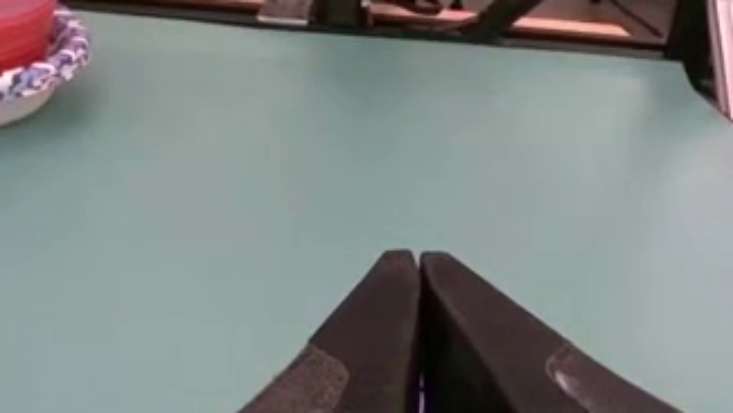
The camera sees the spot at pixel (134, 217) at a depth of 42 cm.
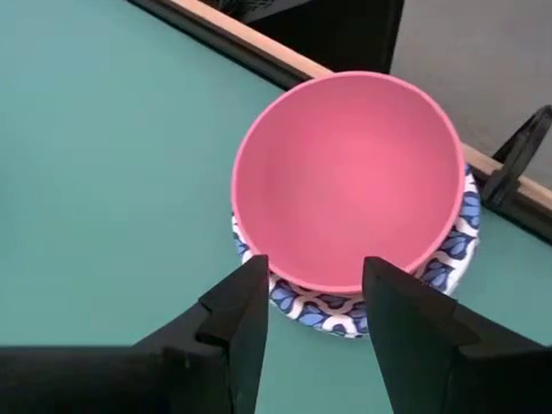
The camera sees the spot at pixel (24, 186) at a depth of 40 cm.
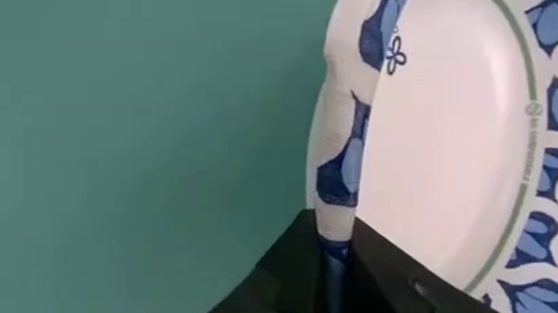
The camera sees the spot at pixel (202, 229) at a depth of 19 cm.
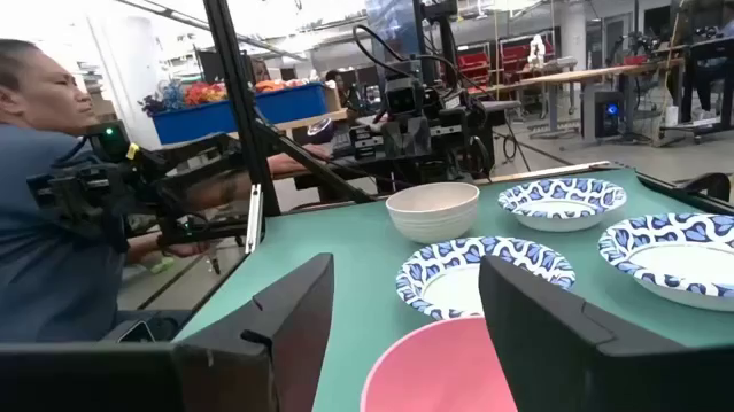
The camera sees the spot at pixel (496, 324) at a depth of 9 cm.
